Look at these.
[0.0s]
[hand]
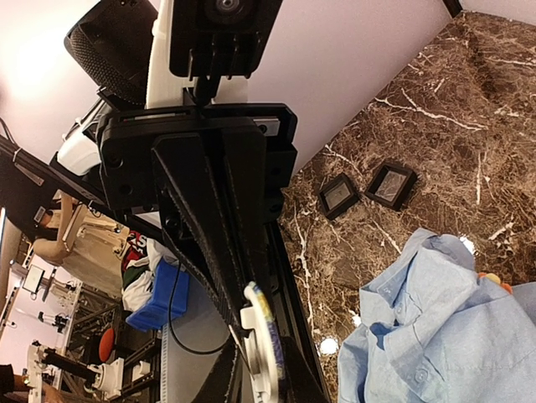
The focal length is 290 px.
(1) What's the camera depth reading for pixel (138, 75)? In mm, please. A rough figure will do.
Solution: 156
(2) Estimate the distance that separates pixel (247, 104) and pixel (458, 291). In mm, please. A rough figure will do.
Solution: 204
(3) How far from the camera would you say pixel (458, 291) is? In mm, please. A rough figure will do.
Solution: 180
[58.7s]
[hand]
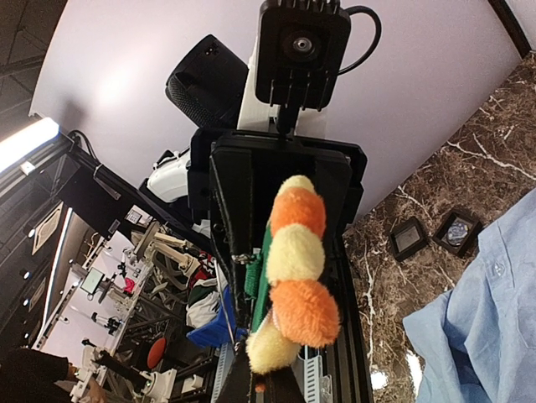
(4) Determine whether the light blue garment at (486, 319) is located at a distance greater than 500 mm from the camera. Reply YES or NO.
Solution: NO
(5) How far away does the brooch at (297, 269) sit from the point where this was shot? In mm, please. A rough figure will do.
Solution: 64
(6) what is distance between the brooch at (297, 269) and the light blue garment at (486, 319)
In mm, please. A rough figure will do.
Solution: 296
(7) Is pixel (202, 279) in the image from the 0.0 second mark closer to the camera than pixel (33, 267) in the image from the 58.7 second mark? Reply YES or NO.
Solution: YES
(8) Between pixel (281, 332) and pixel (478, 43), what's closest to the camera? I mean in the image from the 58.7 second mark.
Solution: pixel (281, 332)
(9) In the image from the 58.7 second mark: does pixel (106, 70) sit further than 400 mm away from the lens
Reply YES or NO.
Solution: YES
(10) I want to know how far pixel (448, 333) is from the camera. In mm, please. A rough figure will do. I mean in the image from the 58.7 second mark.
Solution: 265
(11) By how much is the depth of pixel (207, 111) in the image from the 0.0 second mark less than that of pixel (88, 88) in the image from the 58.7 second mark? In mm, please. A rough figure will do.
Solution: 476
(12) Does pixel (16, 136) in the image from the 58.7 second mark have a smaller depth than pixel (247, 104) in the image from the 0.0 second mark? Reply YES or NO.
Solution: NO
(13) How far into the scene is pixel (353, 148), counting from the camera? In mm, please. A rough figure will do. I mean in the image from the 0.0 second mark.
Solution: 570
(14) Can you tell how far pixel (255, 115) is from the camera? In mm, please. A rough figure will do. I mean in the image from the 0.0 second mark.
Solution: 142
